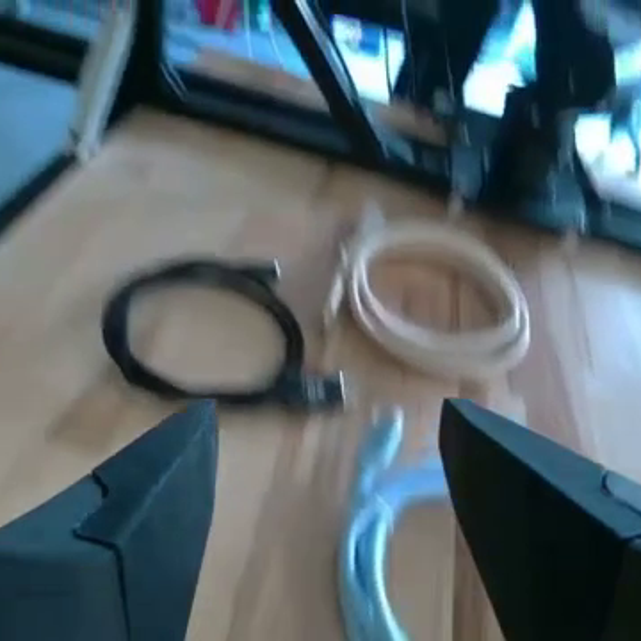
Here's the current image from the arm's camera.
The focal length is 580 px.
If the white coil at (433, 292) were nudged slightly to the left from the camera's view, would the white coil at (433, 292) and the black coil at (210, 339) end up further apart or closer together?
Closer together

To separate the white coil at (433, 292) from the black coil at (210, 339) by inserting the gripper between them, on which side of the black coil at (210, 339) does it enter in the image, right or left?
Right

